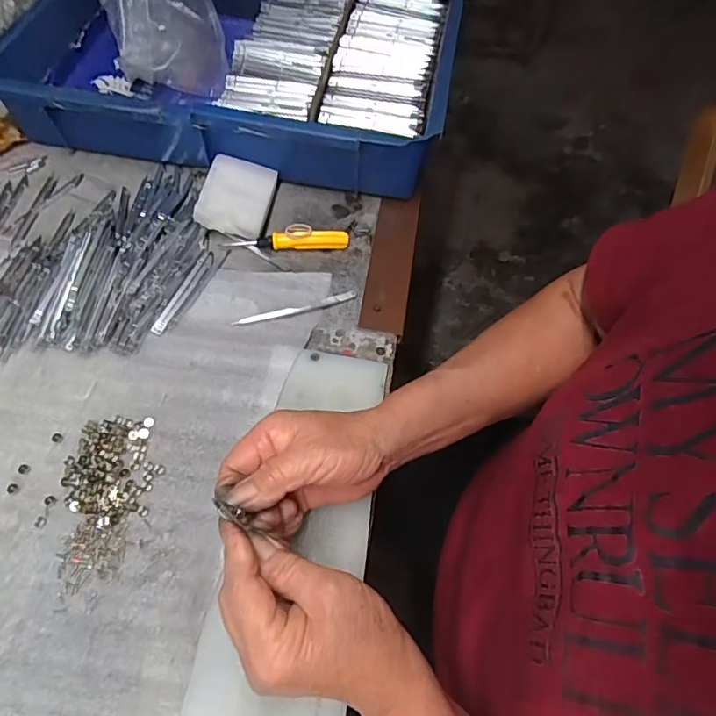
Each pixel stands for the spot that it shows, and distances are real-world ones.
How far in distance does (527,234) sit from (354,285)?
3.208 feet

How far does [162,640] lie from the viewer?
0.317 meters

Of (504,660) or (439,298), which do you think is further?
(439,298)

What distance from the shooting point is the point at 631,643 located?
204 mm

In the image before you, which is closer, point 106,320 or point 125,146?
point 106,320

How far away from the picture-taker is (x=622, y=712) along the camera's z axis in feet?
0.649

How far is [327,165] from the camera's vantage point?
0.471 m

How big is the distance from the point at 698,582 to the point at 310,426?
0.195 meters

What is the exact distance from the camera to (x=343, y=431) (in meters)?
0.303

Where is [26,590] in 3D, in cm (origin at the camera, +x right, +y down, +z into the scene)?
(-21.0, 14.7, 32.7)

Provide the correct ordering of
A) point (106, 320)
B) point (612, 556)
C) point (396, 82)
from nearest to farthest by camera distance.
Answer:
point (612, 556) → point (106, 320) → point (396, 82)

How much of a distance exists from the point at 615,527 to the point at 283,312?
296 millimetres

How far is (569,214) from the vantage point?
131.5 cm

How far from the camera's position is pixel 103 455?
1.207ft

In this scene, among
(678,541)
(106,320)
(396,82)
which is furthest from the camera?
(396,82)

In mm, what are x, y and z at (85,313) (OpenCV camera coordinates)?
(-215, -35, 408)

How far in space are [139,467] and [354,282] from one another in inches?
9.06

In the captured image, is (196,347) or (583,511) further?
(196,347)

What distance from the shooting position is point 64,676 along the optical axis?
0.999ft

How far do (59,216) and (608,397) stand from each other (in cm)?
47.8

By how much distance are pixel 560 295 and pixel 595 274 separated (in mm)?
29

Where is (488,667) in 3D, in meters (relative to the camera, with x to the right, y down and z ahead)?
(0.074, 0.175, 0.292)

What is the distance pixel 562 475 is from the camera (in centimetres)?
26.8
